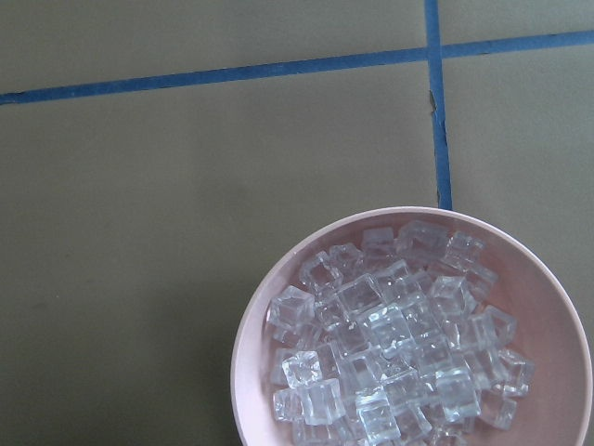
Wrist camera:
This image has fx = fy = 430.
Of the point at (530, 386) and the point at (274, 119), the point at (274, 119) is lower.
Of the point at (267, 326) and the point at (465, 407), the point at (465, 407) is higher.
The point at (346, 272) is 5.0 cm above the work surface.
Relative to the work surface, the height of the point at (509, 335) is 4.5 cm.
